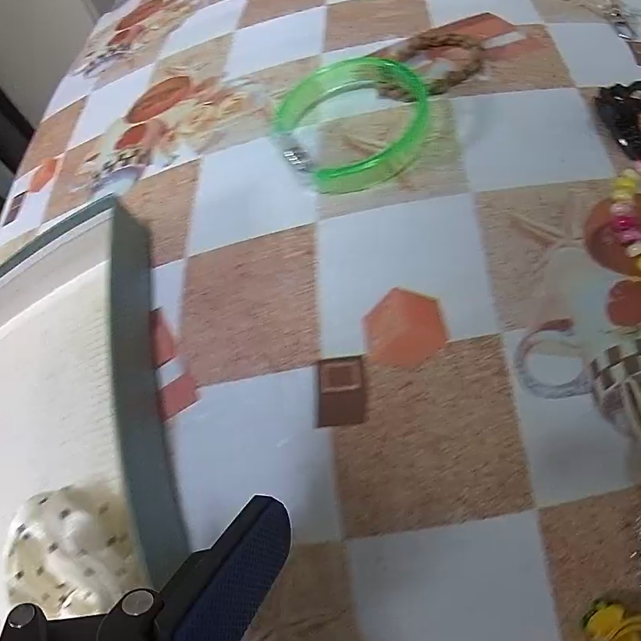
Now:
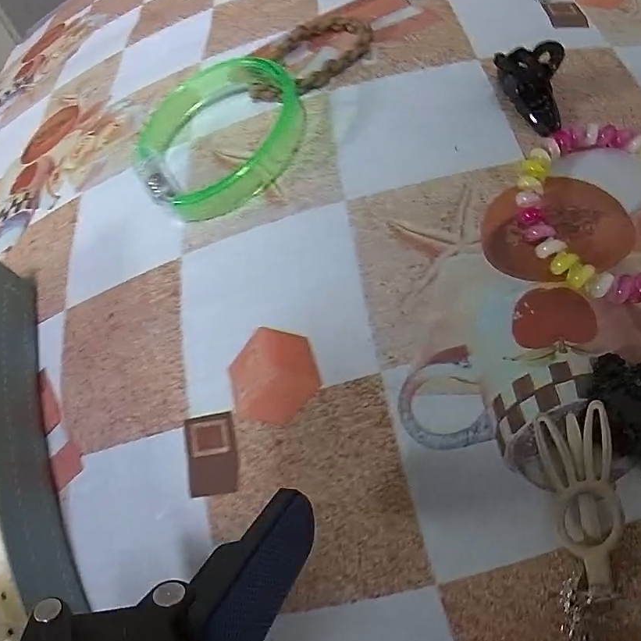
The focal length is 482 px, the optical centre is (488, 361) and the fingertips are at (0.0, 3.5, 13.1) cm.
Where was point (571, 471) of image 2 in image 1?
out of view
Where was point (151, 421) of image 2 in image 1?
[281, 359]
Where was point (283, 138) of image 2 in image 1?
[416, 134]
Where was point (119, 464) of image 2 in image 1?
[241, 396]
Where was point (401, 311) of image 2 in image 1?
[519, 287]
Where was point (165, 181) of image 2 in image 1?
[305, 155]
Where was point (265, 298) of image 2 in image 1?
[398, 265]
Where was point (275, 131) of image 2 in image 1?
[410, 127]
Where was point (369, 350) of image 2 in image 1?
[491, 315]
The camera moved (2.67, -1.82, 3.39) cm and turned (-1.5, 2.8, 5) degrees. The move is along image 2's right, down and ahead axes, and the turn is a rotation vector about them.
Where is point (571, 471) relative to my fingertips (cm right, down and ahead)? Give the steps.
In image 1: out of view, so can't triangulate
Estimated depth ≈ 13.1 cm
Right of the camera = (x − centre x) × depth ÷ focal length = (571 − 488) × 13.1 ÷ 482 = 2.3 cm
Down from the camera = (y − centre y) × depth ÷ focal length = (471 − 361) × 13.1 ÷ 482 = 3.0 cm
Offset = (right, down, depth) − fingertips = (2.3, 3.0, 13.1) − (0.0, 3.5, 13.1) = (2.3, -0.5, 0.0) cm
Between the fingers? maybe
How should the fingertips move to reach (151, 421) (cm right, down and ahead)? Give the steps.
In image 1: (281, 359)
Lens distortion: too large to triangulate
Estimated depth ≈ 13.2 cm
Right of the camera ≈ -11.3 cm
Down from the camera ≈ 2.0 cm
Offset = (right, down, depth) − fingertips = (-11.3, 2.0, 13.2) − (0.0, 3.5, 13.1) = (-11.3, -1.5, 0.1) cm
Between the fingers? no
